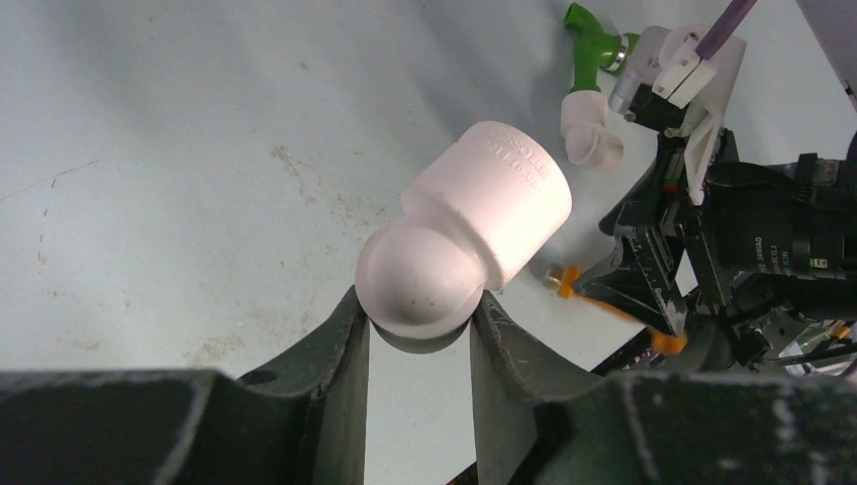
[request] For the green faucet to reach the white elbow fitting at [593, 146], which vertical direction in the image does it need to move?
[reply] down
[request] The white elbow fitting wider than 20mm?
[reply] yes
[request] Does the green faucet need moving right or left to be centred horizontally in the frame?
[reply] left
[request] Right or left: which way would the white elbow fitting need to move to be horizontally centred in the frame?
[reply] left
